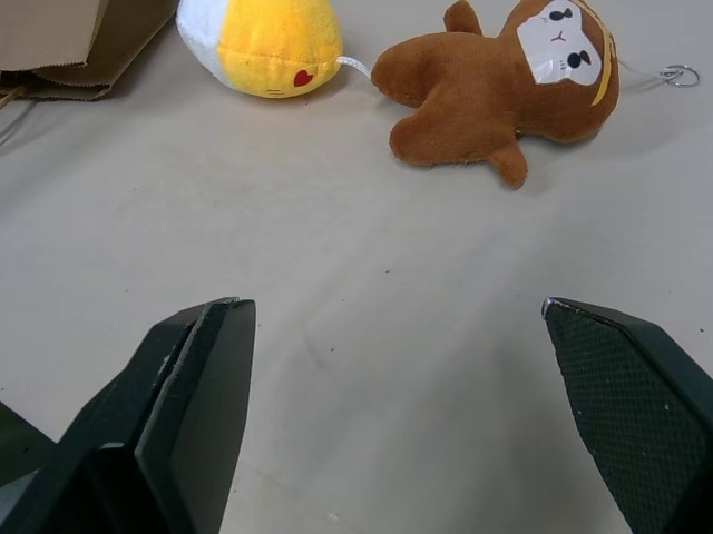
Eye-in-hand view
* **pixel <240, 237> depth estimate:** 193 mm
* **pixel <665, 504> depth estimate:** 64 mm
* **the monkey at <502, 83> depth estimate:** 188 mm
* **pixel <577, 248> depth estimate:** 168 mm
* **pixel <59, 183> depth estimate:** 227 mm
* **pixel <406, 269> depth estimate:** 173 mm
